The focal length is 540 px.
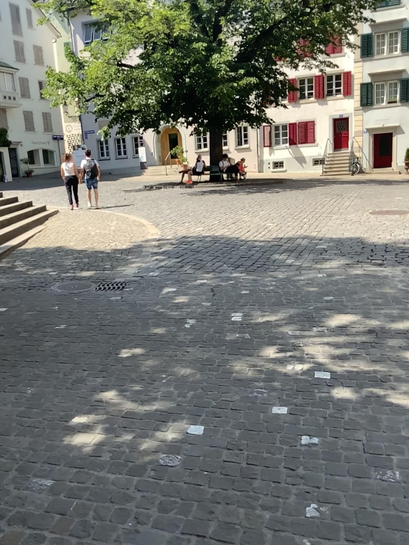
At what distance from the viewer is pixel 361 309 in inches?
189

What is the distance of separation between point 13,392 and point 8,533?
1.39 m

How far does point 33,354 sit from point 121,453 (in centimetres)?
169

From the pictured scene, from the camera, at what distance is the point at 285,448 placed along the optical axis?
8.56 ft

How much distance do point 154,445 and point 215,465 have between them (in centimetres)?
35

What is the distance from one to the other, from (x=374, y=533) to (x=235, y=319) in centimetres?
275

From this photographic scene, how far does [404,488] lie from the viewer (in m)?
2.27

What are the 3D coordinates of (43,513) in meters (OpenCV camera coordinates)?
(-0.66, 0.98, 2.15)

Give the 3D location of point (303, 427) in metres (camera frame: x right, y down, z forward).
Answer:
(0.52, 0.82, 2.80)

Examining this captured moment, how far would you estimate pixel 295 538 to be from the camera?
77.7 inches

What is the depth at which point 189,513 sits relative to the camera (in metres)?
2.13

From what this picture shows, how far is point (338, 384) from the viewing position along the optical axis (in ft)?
10.9

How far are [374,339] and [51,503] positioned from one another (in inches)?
108

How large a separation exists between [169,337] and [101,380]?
895 millimetres

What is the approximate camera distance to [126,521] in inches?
82.2

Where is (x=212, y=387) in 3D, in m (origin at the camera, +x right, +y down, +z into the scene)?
(0.05, 0.72, 3.33)

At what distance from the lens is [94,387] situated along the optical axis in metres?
3.37

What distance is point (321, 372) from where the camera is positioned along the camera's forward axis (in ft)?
11.6
